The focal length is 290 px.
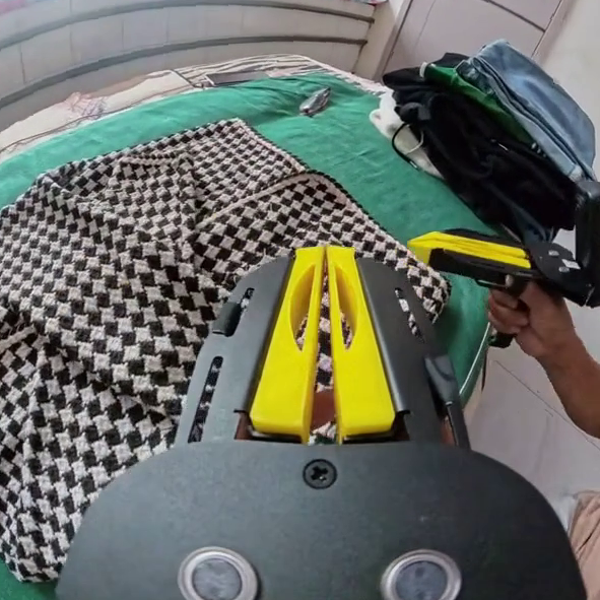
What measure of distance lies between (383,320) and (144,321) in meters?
0.213

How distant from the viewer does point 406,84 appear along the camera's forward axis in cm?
41.6

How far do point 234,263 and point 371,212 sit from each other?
0.686 ft

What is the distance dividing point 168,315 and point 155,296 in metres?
0.021

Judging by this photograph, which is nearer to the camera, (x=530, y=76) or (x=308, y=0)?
(x=530, y=76)

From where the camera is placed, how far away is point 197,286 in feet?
0.844

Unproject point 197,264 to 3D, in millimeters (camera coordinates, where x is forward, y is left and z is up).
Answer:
(271, 101, 33)

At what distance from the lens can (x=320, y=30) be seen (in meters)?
1.335

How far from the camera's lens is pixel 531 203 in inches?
13.30

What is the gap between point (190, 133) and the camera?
0.375 metres

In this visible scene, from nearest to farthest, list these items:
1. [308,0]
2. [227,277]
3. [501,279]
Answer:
1. [501,279]
2. [227,277]
3. [308,0]

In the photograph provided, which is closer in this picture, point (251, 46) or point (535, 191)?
point (535, 191)

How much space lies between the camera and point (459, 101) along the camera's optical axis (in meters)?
0.338

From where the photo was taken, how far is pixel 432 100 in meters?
0.361

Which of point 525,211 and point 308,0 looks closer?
point 525,211

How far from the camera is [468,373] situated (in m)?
0.268

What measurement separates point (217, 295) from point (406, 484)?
23.7 centimetres

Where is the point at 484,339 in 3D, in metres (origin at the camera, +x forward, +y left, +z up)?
(0.291, -0.214, -0.054)

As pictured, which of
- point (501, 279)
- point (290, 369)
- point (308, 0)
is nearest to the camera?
point (290, 369)

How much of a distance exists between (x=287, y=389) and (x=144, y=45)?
4.928 feet

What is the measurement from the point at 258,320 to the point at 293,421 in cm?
3.5

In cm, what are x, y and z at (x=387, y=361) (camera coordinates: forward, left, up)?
(7.8, -2.4, -1.8)

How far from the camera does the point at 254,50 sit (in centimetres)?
120.0
